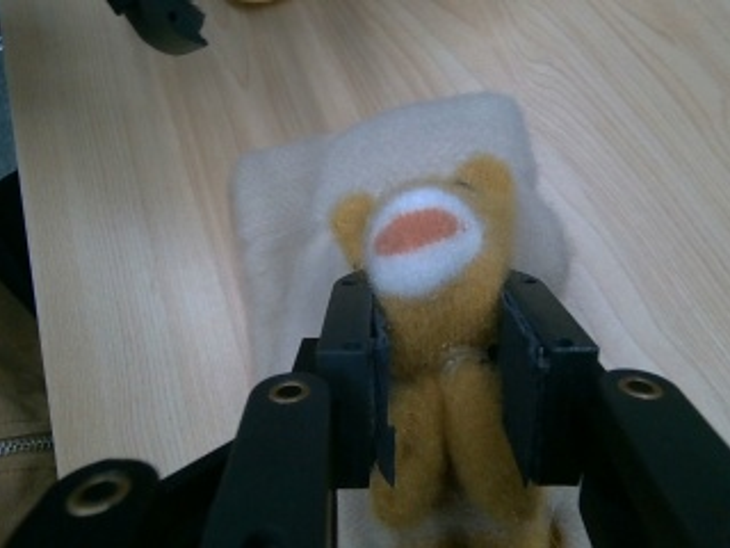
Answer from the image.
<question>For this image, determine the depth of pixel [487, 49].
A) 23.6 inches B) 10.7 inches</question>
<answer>B</answer>
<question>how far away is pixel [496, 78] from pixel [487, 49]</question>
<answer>0.9 inches</answer>
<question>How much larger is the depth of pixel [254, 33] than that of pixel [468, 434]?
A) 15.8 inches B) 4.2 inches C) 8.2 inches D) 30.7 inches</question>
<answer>C</answer>
